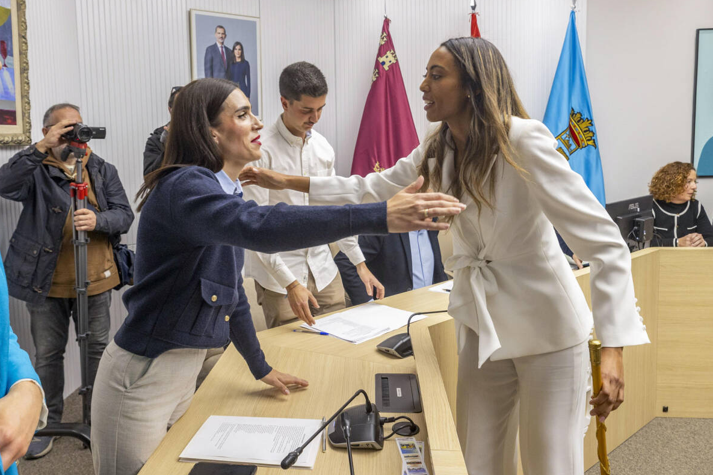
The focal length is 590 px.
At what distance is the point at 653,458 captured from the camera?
282 cm

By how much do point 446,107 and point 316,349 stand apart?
853 mm

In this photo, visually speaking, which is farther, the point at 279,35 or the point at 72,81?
the point at 279,35

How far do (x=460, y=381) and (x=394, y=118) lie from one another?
118 inches

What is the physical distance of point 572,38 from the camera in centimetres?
454

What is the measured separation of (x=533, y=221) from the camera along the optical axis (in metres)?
1.44

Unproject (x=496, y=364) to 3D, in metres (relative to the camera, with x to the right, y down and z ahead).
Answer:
(0.37, 0.34, 1.58)

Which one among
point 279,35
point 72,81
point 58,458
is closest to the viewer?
point 58,458

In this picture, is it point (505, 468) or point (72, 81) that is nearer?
point (505, 468)

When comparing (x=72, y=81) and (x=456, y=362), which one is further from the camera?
(x=72, y=81)

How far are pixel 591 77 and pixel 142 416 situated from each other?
470 cm

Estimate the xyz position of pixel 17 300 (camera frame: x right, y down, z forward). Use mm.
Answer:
(-1729, 320, 2999)

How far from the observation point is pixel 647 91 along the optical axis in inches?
190

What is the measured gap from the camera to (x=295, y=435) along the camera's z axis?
4.26 ft

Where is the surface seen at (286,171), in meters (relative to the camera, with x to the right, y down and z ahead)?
(-0.33, -0.31, 2.73)

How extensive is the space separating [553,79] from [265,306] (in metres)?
3.23

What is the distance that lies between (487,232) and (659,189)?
3.39 m

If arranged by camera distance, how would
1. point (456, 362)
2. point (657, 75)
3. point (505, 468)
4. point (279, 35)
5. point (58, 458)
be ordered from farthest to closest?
point (657, 75) → point (279, 35) → point (58, 458) → point (456, 362) → point (505, 468)

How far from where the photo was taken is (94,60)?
3423 mm

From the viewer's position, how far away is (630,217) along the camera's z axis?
10.8 feet

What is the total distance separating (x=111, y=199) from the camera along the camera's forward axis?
9.97 feet

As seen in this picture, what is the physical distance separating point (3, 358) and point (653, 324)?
3057 mm

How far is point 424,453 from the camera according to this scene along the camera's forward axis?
1.22 meters
